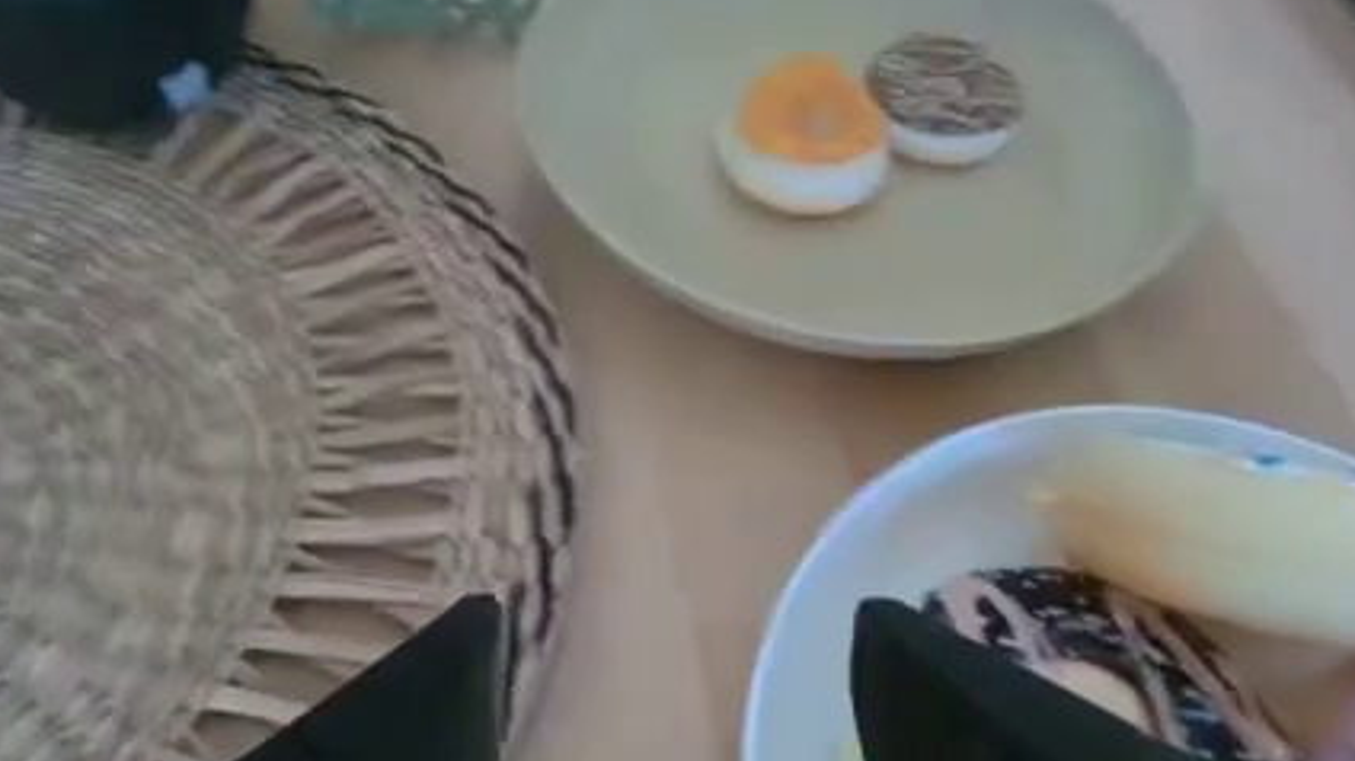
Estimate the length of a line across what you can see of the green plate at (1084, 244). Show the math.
True span ~ 19.1 cm
Edges: (528, 140), (1193, 140)
Apparent span = 1193 - 528 = 665 px
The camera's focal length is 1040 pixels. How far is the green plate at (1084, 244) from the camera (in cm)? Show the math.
Distance = focal length * true span / apparent span = 1040 * 19.1 / 665 = 29.9 cm
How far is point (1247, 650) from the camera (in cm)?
19.3
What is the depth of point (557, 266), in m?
0.296
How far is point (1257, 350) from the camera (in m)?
0.282
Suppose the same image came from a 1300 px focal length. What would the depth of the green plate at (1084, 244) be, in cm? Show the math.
Distance = focal length * true span / apparent span = 1300 * 19.1 / 665 = 37.3 cm
